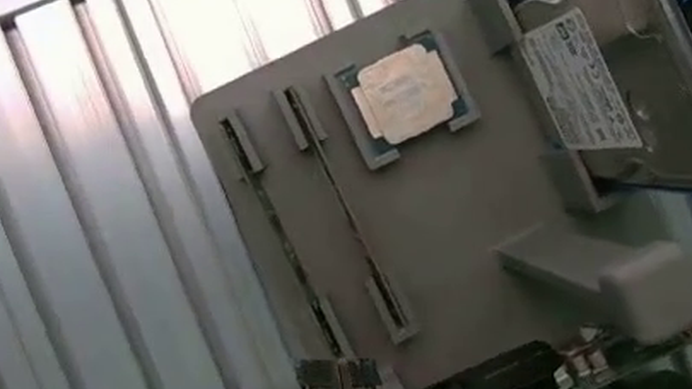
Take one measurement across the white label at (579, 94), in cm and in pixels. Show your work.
Actual size ≈ 6.2 cm
Edge pixels: (548, 22), (604, 149)
Size in the image = √((604 - 548)² + (149 - 22)²) = 139 px
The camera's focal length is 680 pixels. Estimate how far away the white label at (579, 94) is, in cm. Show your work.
Distance from the camera = focal length × actual size / size in the image = 680 × 6.2 / 139 = 30.3 cm
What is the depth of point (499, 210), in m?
0.362
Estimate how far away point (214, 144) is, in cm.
36.1
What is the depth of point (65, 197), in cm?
36.6
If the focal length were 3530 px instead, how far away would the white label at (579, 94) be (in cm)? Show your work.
Distance from the camera = focal length × actual size / size in the image = 3530 × 6.2 / 139 = 157.5 cm
